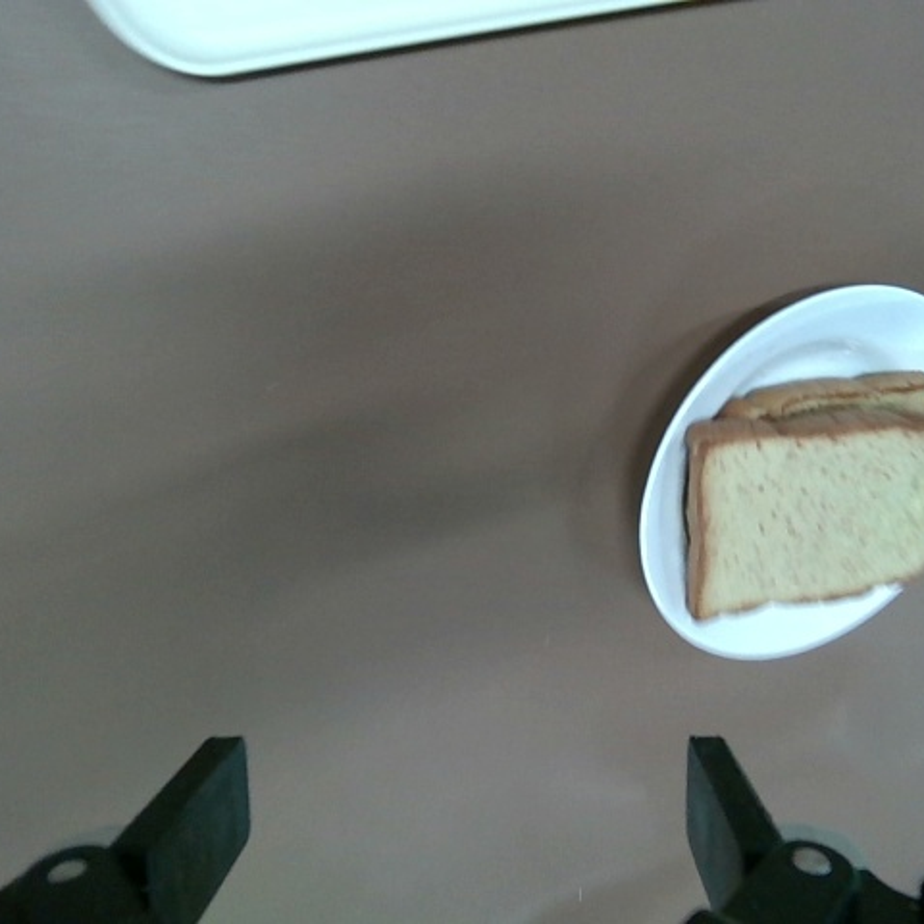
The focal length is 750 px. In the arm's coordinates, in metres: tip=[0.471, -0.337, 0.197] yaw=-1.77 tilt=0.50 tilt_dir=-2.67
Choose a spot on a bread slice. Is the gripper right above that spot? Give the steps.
Bread slice: pixel (824, 505)
Spot straight below the gripper: (347, 417)
Gap right in the picture: about 0.222 m
Gap up in the picture: about -0.056 m
Picture right, in the arm's axes = (cos(yaw), sin(yaw)) = (cos(-1.77), sin(-1.77)) = (-0.198, -0.980)
Picture up, in the arm's axes = (-sin(yaw), cos(yaw)) = (0.980, -0.198)
Move = gap right * picture right + gap up * picture up = 0.222 * (-0.198, -0.980) + (-0.056) * (0.980, -0.198) = (-0.099, -0.206) m
New position = tip + move = (0.471, -0.337) + (-0.099, -0.206) = (0.372, -0.543) m
Length of the move = sqrt((-0.099)^2 + (-0.206)^2) = 0.229 m
Lined up (within 0.02 m)? 0.229 >= 0.02, so no
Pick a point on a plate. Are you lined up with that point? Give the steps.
Plate: pixel (853, 328)
Spot straight below the gripper: (347, 417)
Gap right in the picture: about 0.259 m
Gap up in the picture: about 0.019 m
Picture right, in the arm's axes = (cos(yaw), sin(yaw)) = (cos(-1.77), sin(-1.77)) = (-0.198, -0.980)
Picture up, in the arm's axes = (-sin(yaw), cos(yaw)) = (0.980, -0.198)
Move = gap right * picture right + gap up * picture up = 0.259 * (-0.198, -0.980) + 0.019 * (0.980, -0.198) = (-0.033, -0.258) m
New position = tip + move = (0.471, -0.337) + (-0.033, -0.258) = (0.438, -0.595) m
Length of the move = sqrt((-0.033)^2 + (-0.258)^2) = 0.260 m
Lined up (within 0.02 m)? 0.260 >= 0.02, so no
